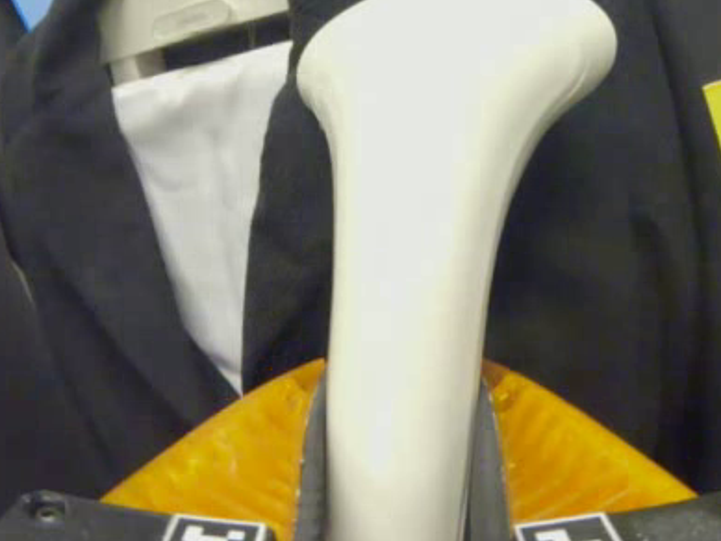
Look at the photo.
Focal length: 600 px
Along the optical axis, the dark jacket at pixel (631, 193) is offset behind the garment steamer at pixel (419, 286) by 84 millimeters.
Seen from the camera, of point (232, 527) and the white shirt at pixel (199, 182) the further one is the white shirt at pixel (199, 182).
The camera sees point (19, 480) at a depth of 870 millimeters.
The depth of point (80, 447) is 972 millimeters.
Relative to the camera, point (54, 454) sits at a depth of 930 millimeters.
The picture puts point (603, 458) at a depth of 100 millimeters.
